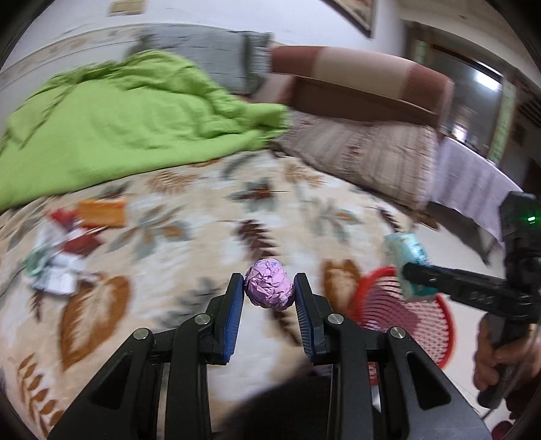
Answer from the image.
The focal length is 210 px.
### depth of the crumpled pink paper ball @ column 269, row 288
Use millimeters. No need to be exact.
105 millimetres

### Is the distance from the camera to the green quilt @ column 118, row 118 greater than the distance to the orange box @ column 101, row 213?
yep

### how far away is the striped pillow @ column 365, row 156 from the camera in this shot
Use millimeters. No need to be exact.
592 millimetres

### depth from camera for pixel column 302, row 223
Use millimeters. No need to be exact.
396 millimetres

